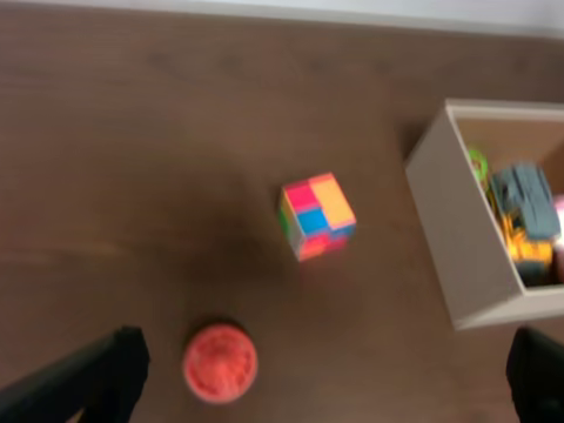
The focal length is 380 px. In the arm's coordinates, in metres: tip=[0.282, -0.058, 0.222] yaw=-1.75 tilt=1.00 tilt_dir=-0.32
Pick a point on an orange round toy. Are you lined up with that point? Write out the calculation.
Orange round toy: pixel (220, 362)
Where the gripper would land, going straight down: (253, 405)
Error right in the image: about -0.028 m
Error up in the image: about 0.026 m
Image right, in the arm's axes = (cos(yaw), sin(yaw)) = (cos(-1.75), sin(-1.75)) = (-0.178, -0.984)
Image up, in the arm's axes = (-sin(yaw), cos(yaw)) = (0.984, -0.178)
Move = error right * image right + error up * image up = -0.028 * (-0.178, -0.984) + 0.026 * (0.984, -0.178) = (0.031, 0.023) m
Goal = tip + move = (0.282, -0.058) + (0.031, 0.023) = (0.313, -0.035) m
Distance to move = sqrt(0.031^2 + 0.023^2) = 0.039 m
Lined up (within 0.02 m)? 0.039 >= 0.02, so no
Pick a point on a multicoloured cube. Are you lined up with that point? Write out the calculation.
Multicoloured cube: pixel (316, 216)
Where the gripper would land, going straight down: (253, 405)
Error right in the image: about 0.036 m
Error up in the image: about 0.143 m
Image right, in the arm's axes = (cos(yaw), sin(yaw)) = (cos(-1.75), sin(-1.75)) = (-0.178, -0.984)
Image up, in the arm's axes = (-sin(yaw), cos(yaw)) = (0.984, -0.178)
Move = error right * image right + error up * image up = 0.036 * (-0.178, -0.984) + 0.143 * (0.984, -0.178) = (0.134, -0.061) m
Goal = tip + move = (0.282, -0.058) + (0.134, -0.061) = (0.416, -0.119) m
Distance to move = sqrt(0.134^2 + (-0.061)^2) = 0.147 m
Lined up (within 0.02 m)? 0.147 >= 0.02, so no
